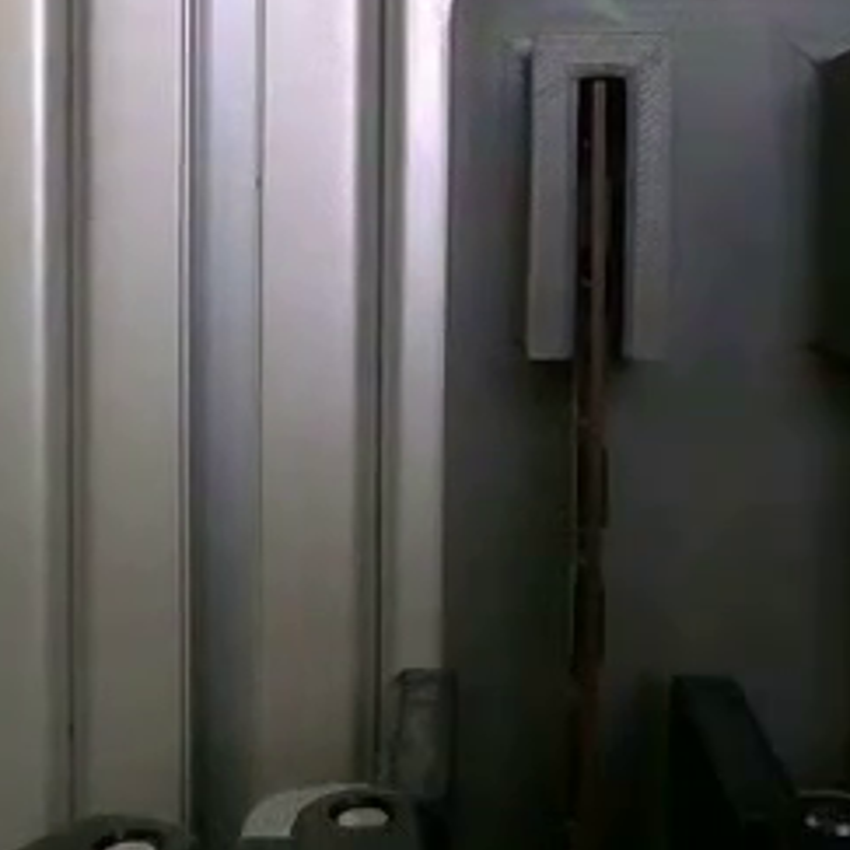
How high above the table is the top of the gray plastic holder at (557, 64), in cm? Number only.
2.4
